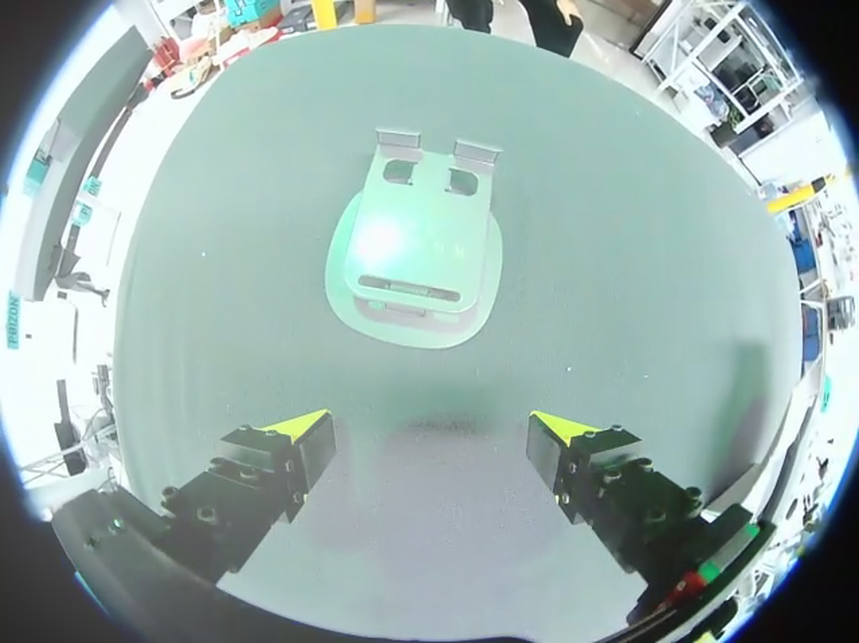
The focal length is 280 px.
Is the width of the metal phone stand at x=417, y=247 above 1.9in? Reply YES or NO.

YES

